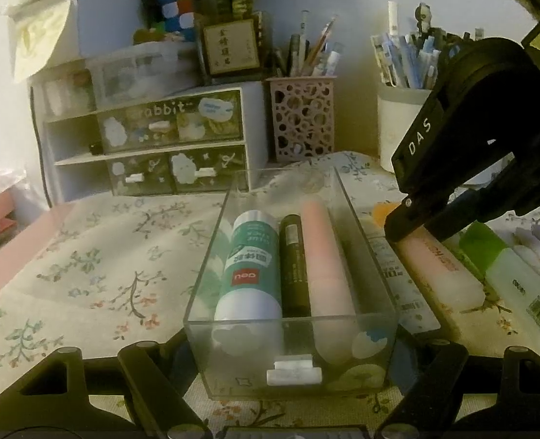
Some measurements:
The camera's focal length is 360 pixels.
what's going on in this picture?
a clear bin holding a glue stick and other stationery sits on a floral-covered desk, with small drawers and pen holders behind it and black gripper parts at the edges.

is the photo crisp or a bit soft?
it's a bit soft and grainy, with a dull yellowish tint.

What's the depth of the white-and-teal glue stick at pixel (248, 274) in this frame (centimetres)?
15.7 cm

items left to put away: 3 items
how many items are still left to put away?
there are 3 items left to put away.

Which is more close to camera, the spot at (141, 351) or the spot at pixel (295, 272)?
the spot at (141, 351)

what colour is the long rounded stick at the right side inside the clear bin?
pale pink

